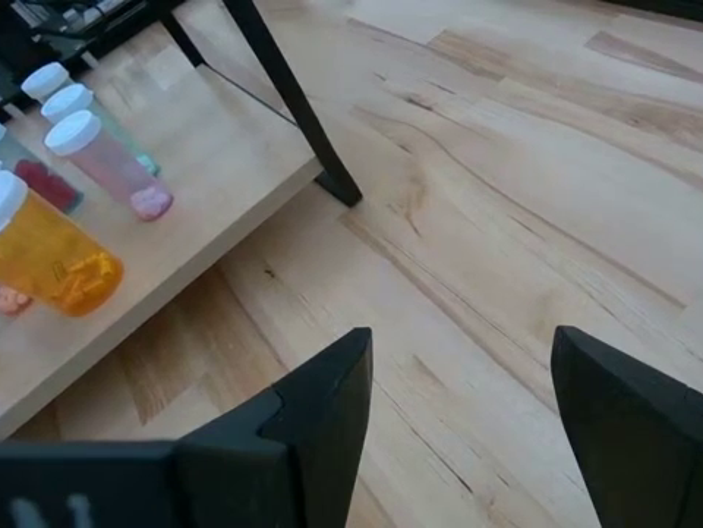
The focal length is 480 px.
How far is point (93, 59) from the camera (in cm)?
60.5
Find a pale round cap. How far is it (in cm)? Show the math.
Pixel: (41, 82)
Opposite edges: (28, 93), (61, 67)
Size in pixels = √((61 − 28)² + (93 − 67)²) = 42 px
True size ≈ 2.9 cm
Depth = focal length × true size / size in pixels = 480 × 2.9 / 42 = 33.1 cm
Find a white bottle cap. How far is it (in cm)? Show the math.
Pixel: (73, 132)
Opposite edges: (51, 150), (95, 116)
Size in pixels = √((95 − 51)² + (150 − 116)²) = 56 px
True size ≈ 2.7 cm
Depth = focal length × true size / size in pixels = 480 × 2.7 / 56 = 23.1 cm
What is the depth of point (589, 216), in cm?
24.1
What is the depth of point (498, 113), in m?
0.305
